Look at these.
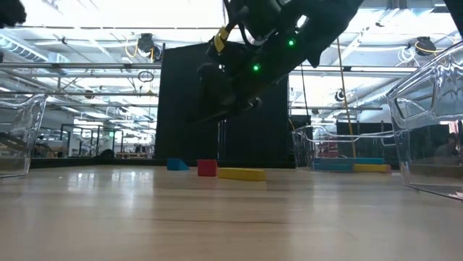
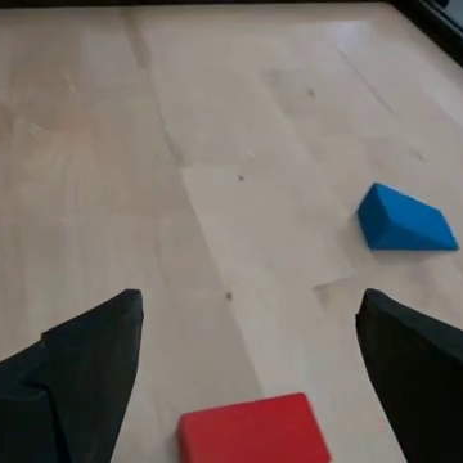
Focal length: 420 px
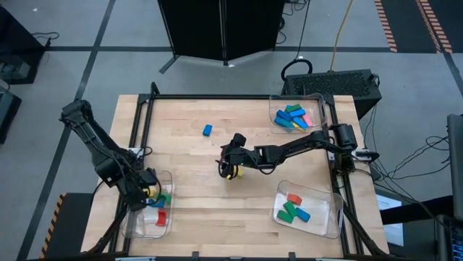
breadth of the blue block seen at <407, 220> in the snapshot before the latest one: 3 centimeters.
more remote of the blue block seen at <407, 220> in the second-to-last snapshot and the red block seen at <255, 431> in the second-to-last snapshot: The blue block.
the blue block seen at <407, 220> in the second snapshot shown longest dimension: 5 centimeters.
